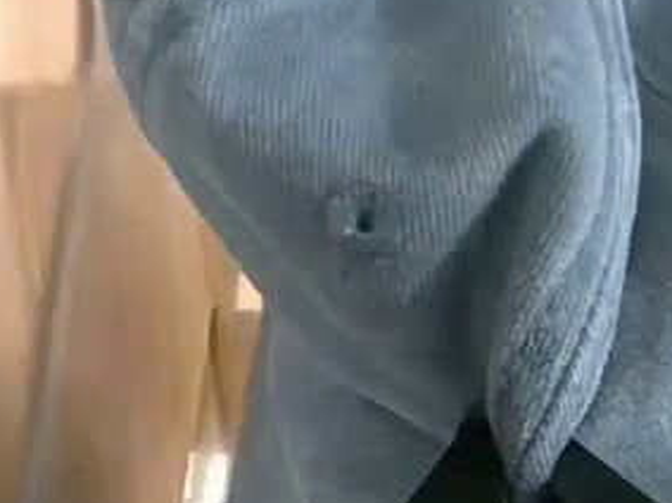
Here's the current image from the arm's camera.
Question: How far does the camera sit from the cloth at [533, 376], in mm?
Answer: Estimated at 89 mm.

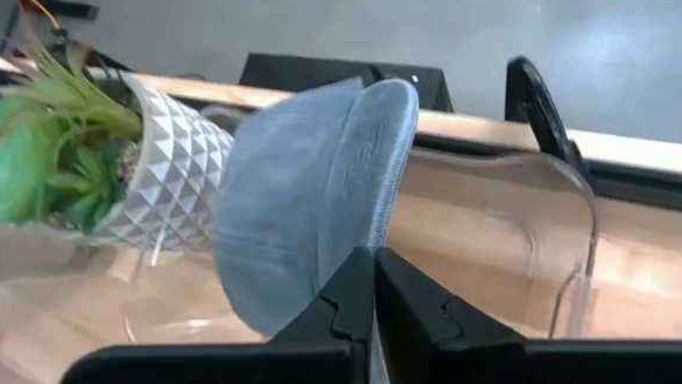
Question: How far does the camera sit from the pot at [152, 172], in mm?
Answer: Estimated at 259 mm.

